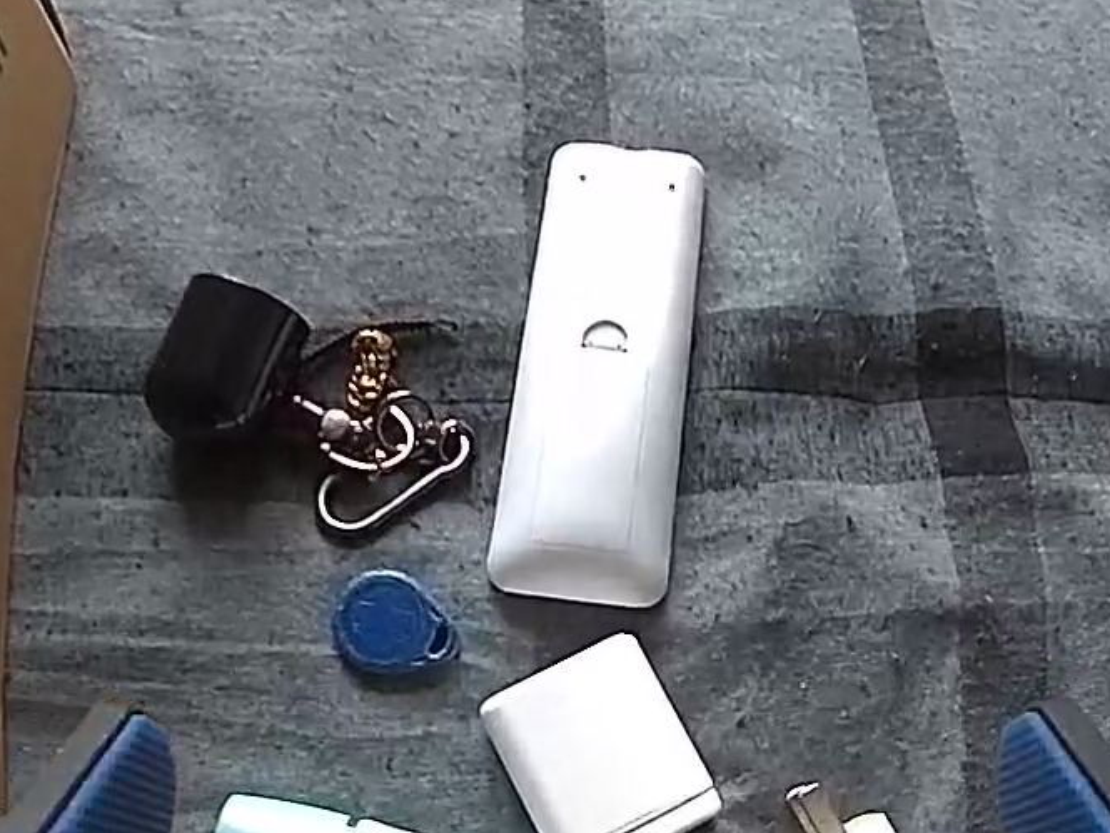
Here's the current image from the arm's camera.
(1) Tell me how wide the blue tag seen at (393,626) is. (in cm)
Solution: 3.1 centimeters
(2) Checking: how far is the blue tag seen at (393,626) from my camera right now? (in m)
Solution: 0.259 meters
